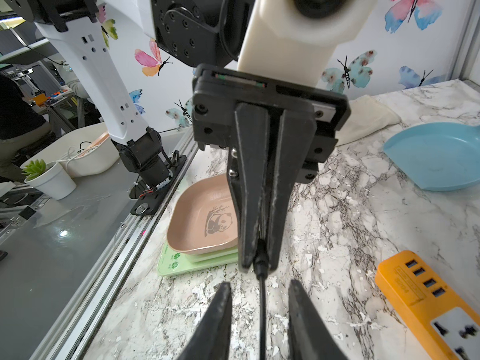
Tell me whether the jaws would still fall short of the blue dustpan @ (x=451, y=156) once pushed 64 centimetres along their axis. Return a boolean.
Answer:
False
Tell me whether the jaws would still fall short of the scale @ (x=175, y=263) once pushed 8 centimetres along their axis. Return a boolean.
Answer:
True
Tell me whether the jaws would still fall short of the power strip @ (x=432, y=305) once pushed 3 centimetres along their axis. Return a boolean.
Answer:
True
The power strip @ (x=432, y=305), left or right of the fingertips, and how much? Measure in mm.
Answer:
right: 173
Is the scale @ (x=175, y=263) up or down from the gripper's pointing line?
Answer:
down
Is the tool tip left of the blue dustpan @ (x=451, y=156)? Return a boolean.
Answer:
True
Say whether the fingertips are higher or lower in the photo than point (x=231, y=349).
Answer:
Higher
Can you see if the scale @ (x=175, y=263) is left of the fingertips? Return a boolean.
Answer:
True
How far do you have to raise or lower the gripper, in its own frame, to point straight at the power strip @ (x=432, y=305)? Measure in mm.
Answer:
down: 104
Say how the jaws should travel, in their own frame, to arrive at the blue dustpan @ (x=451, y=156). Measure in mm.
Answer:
right: 332; down: 33; forward: 262
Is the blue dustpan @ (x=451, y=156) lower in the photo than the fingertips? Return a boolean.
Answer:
False
